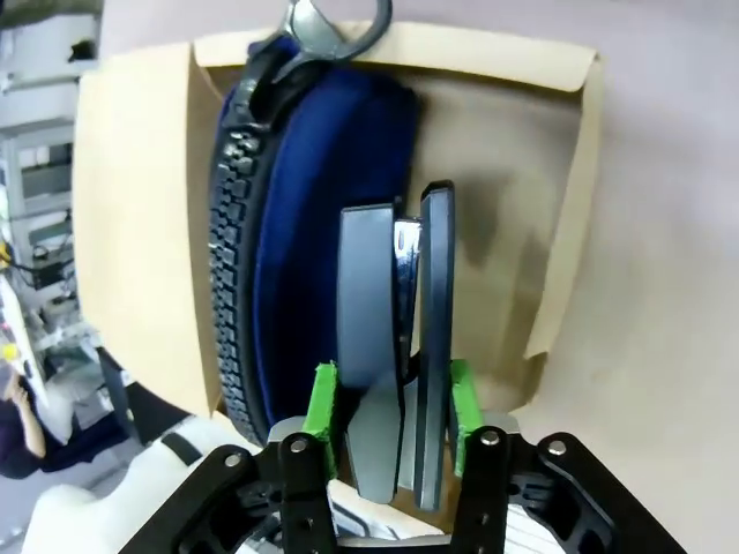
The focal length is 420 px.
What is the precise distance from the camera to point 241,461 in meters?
0.106

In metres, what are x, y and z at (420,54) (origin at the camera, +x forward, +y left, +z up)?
(0.124, -0.017, 0.076)

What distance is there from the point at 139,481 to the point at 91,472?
128.60 inches

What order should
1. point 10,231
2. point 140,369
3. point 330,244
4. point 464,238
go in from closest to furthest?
point 330,244 < point 464,238 < point 140,369 < point 10,231

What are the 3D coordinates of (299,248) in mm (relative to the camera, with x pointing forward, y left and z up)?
(157, 26, 14)

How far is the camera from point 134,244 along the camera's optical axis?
0.252 metres

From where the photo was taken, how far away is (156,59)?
191 millimetres

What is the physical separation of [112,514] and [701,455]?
48.5 centimetres

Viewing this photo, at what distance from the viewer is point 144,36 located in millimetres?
313

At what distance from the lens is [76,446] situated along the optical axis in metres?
1.970

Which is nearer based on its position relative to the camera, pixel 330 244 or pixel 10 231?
pixel 330 244

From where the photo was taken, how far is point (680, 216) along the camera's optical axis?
16.4 centimetres

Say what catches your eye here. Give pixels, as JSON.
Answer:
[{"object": "box", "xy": [554, 231]}]

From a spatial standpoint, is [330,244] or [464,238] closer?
[330,244]

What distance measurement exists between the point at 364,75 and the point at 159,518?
15.9cm

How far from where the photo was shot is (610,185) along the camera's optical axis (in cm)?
17.9

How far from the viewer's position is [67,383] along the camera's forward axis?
5.962ft

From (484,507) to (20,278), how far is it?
203.6 cm
